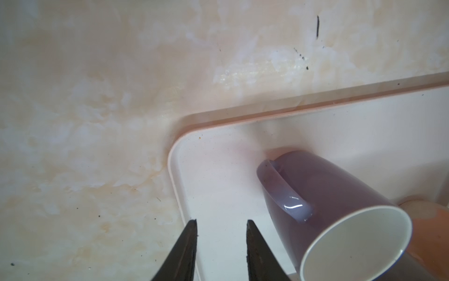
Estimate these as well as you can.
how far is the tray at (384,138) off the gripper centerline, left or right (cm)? 20.0 centimeters to the right
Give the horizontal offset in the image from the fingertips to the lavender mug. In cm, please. 7.2 centimeters to the right
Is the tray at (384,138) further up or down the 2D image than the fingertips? up
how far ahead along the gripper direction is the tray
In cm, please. 10.6 centimeters
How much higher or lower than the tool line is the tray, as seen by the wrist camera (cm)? 0.2 centimeters up
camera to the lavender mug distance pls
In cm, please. 10.2 centimeters
